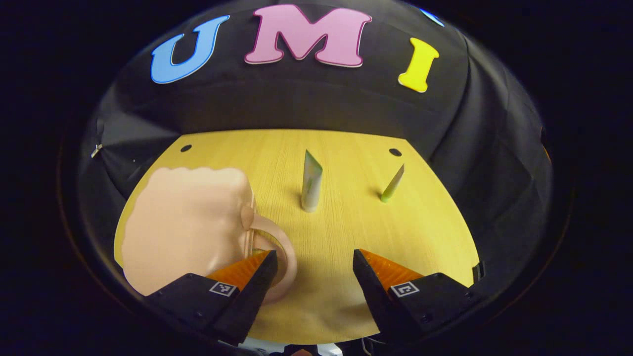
<question>Camera distance of the surface at (391, 130)? Answer in millimeters. Return JSON.</question>
<answer>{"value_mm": 640}</answer>
<question>Camera distance of the taller white-green tube located at (312, 183)? Answer in millimeters. Return JSON.</question>
<answer>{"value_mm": 283}</answer>
<question>Camera distance of the thin green tube located at (392, 184)? Answer in millimeters. Return JSON.</question>
<answer>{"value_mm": 348}</answer>
<question>Camera distance of the yellow table located at (346, 237)? Answer in millimeters. Return JSON.</question>
<answer>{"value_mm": 312}</answer>
<question>Camera distance of the surface at (320, 90)? Answer in millimeters. Return JSON.</question>
<answer>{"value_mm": 466}</answer>
